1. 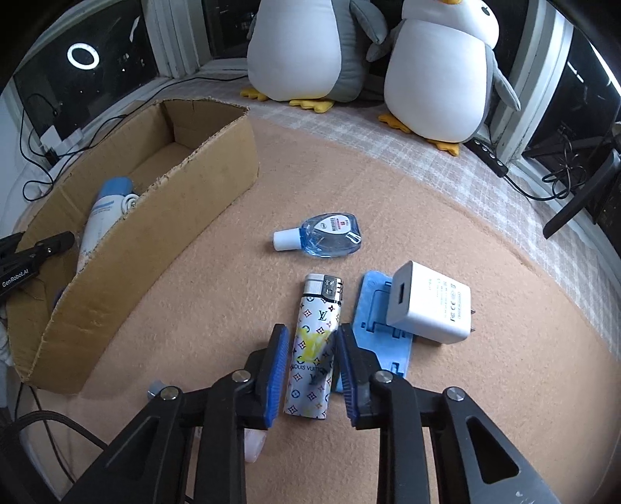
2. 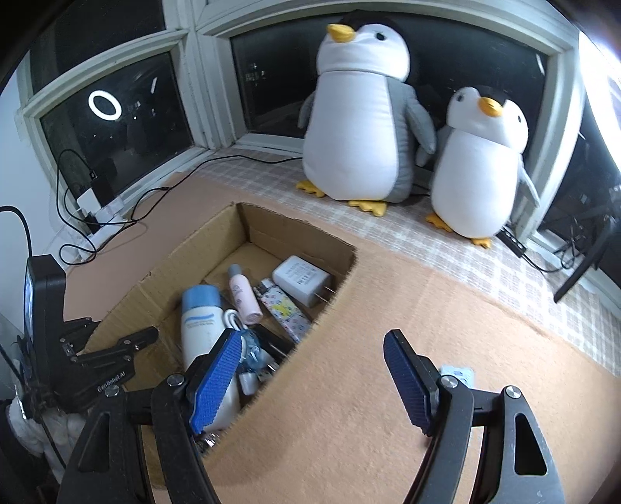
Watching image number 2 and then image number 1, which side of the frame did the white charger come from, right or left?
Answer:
left
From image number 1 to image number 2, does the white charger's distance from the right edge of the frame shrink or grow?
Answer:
grow
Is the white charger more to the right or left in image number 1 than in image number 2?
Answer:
right
